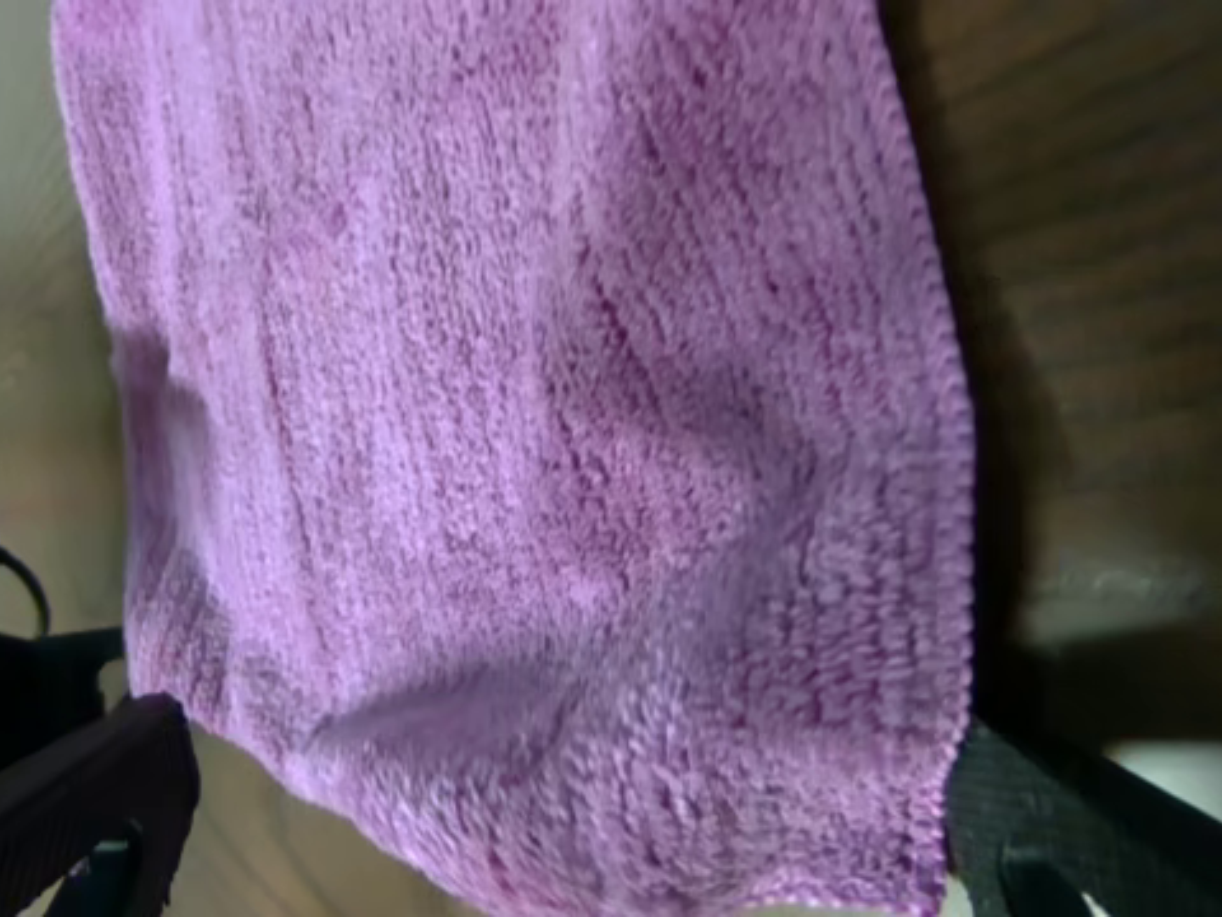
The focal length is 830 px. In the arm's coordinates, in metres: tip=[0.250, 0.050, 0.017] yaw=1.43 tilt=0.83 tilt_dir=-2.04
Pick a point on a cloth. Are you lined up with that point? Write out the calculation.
Cloth: at (538, 360)
Going straight down, the gripper lands at: (642, 716)
Offset right in the image ≈ -0.038 m
Offset up in the image ≈ 0.041 m
Image right, in the arm's axes = (cos(yaw), sin(yaw)) = (cos(1.43), sin(1.43)) = (0.140, 0.990)
Image up, in the arm's axes = (-sin(yaw), cos(yaw)) = (-0.990, 0.140)
Move = offset right × image right + offset up × image up = -0.038 × (0.140, 0.990) + 0.041 × (-0.990, 0.140) = (-0.046, -0.032) m
Target = tip + move = (0.250, 0.050) + (-0.046, -0.032) = (0.204, 0.018) m
Length of the move = √((-0.046)² + (-0.032)²) = 0.056 m
Lined up (within 0.02 m)? 0.056 ≥ 0.02, so no
